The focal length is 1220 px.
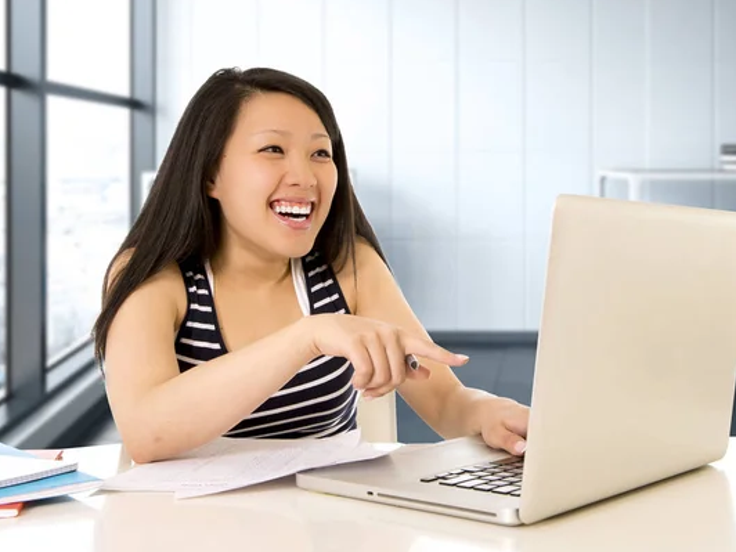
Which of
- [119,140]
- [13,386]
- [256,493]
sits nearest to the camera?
[256,493]

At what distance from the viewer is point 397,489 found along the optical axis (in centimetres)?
108

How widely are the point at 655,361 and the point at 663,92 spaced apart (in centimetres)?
457

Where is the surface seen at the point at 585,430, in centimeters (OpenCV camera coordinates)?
(18, 13, 101)

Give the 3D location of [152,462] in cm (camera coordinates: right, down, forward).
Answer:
(-23, 20, 129)

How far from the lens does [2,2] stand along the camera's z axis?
3.63 meters

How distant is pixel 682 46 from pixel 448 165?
116 cm

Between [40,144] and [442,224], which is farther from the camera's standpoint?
[442,224]

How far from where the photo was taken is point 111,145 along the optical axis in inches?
199

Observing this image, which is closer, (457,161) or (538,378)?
(538,378)

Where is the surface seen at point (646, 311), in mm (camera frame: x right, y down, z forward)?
(239, 31, 1047)

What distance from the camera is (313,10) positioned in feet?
18.1

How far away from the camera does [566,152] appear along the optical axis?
18.0 ft

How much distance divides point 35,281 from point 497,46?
262 cm

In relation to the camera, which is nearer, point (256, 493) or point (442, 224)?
point (256, 493)

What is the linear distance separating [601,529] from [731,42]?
4.78 m

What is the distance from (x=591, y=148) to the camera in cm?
548

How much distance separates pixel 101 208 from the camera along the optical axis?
483 centimetres

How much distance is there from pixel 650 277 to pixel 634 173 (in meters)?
3.97

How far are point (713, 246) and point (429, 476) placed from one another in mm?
335

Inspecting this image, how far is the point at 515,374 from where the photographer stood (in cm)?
483

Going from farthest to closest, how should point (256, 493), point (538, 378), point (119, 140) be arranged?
point (119, 140), point (256, 493), point (538, 378)

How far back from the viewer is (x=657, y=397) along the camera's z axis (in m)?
1.11
